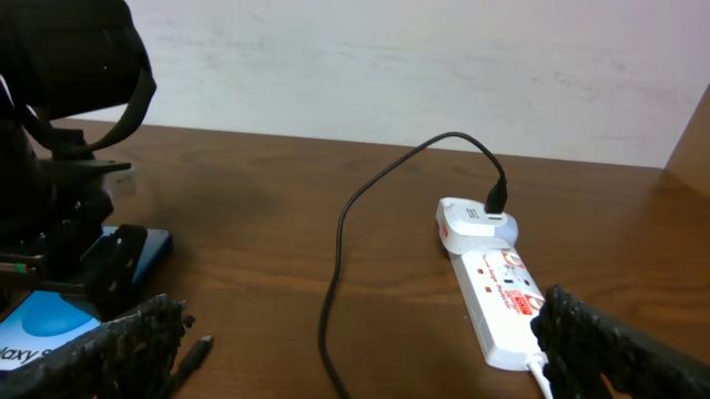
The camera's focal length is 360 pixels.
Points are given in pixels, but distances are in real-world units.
Straight-line distance, the spot at pixel (63, 150) to the spot at pixel (270, 364): 20.9cm.
Looking through the camera, the spot at pixel (307, 249) is about 36.4cm away.
Compared with the spot at pixel (270, 364), the spot at pixel (286, 70) is farther from the lens by 29.1cm.
The vector from the spot at pixel (414, 160) to the spot at pixel (250, 213) has a length of 27.3cm.
Measured from the camera, the closer of the spot at pixel (250, 213) and the spot at pixel (414, 160) is the spot at pixel (250, 213).
